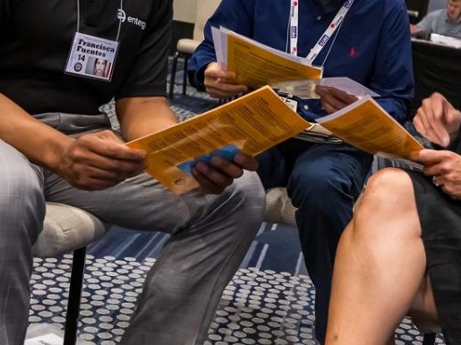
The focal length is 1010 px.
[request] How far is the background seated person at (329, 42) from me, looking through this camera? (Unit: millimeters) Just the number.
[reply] 2304
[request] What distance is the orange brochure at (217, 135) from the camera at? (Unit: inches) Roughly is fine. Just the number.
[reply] 65
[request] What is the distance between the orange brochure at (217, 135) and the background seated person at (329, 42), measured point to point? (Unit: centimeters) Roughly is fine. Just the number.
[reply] 71
